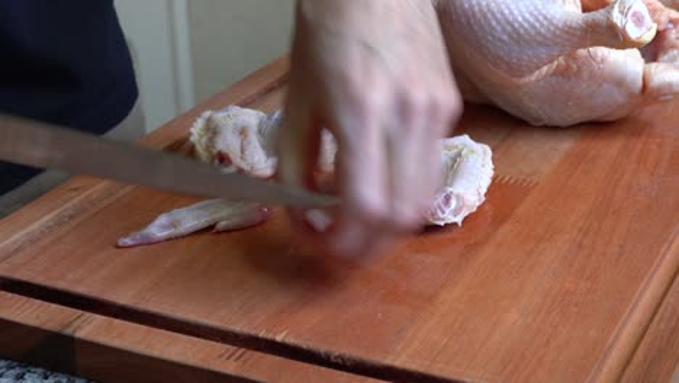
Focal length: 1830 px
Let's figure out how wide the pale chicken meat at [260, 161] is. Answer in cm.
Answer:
6.4cm
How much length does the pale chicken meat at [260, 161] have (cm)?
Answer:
20.0cm
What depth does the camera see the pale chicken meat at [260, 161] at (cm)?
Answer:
97.3cm
